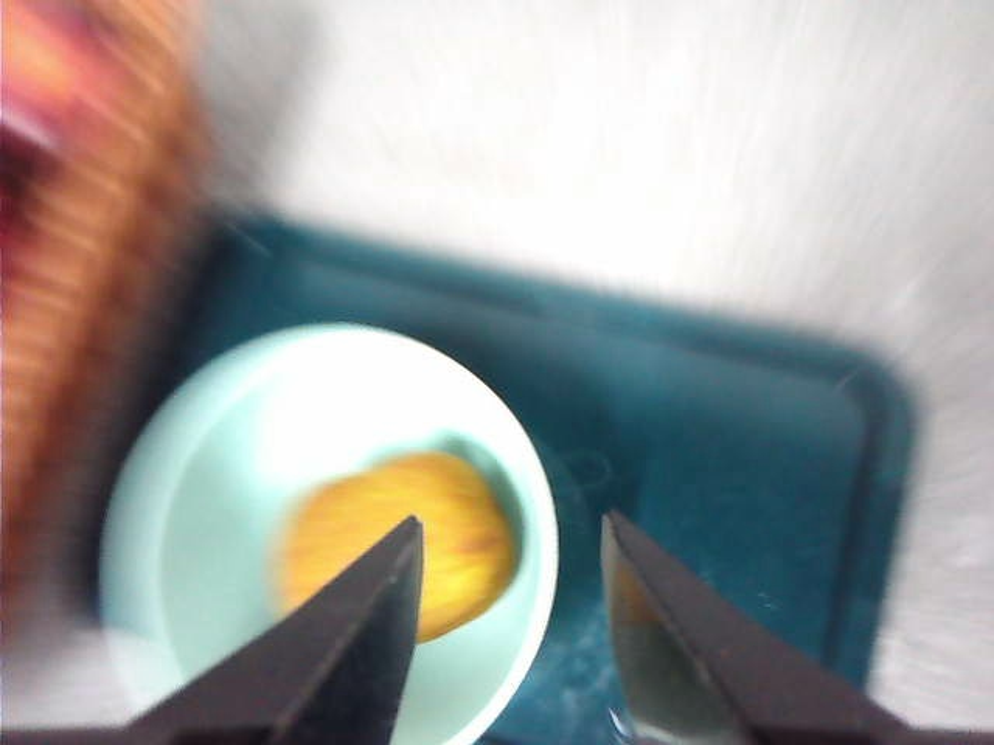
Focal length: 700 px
remaining end effector advance to the bowl seen at [305, 407]:
0.107 m
the bowl seen at [305, 407] side-to-side offset from the gripper axis:
left by 0.068 m
